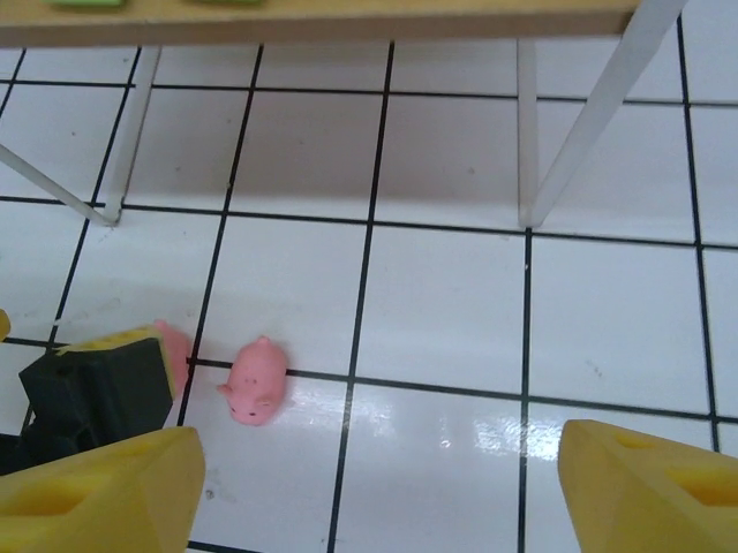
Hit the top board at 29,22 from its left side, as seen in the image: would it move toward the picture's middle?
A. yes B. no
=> A.
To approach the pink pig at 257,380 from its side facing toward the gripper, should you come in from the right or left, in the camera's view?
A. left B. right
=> B.
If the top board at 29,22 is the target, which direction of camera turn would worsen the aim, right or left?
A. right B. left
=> A.
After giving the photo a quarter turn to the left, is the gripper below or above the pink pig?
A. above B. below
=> A.
